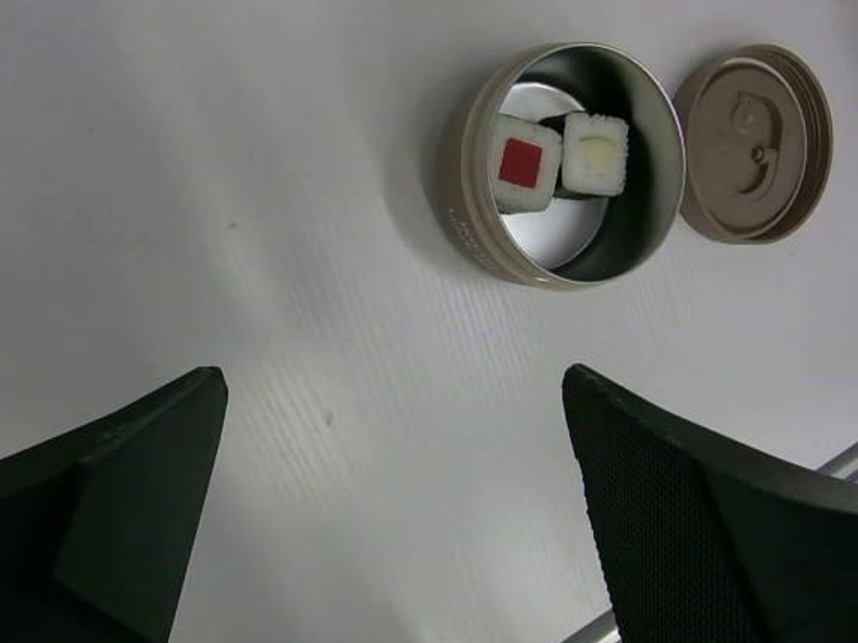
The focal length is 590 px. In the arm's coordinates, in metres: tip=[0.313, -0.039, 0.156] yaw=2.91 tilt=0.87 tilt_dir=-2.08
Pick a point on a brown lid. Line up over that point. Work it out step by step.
Brown lid: pixel (753, 110)
Going straight down, the gripper lands at: (302, 333)
Error right in the picture: about 0.277 m
Error up in the picture: about 0.129 m
Picture right, in the arm's axes = (cos(yaw), sin(yaw)) = (cos(2.91), sin(2.91)) = (-0.973, 0.230)
Picture up, in the arm's axes = (-sin(yaw), cos(yaw)) = (-0.230, -0.973)
Move = error right * picture right + error up * picture up = 0.277 * (-0.973, 0.230) + 0.129 * (-0.230, -0.973) = (-0.299, -0.062) m
Target = tip + move = (0.313, -0.039) + (-0.299, -0.062) = (0.014, -0.101) m
Distance to move = sqrt((-0.299)^2 + (-0.062)^2) = 0.305 m
Lined up already (within 0.02 m)? 0.305 >= 0.02, so no
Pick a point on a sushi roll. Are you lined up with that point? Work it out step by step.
Sushi roll: pixel (525, 147)
Going straight down, the gripper lands at: (302, 333)
Error right in the picture: about 0.101 m
Error up in the picture: about 0.089 m
Picture right, in the arm's axes = (cos(yaw), sin(yaw)) = (cos(2.91), sin(2.91)) = (-0.973, 0.230)
Picture up, in the arm's axes = (-sin(yaw), cos(yaw)) = (-0.230, -0.973)
Move = error right * picture right + error up * picture up = 0.101 * (-0.973, 0.230) + 0.089 * (-0.230, -0.973) = (-0.119, -0.063) m
Target = tip + move = (0.313, -0.039) + (-0.119, -0.063) = (0.194, -0.102) m
Distance to move = sqrt((-0.119)^2 + (-0.063)^2) = 0.135 m
Lined up (within 0.02 m)? 0.135 >= 0.02, so no
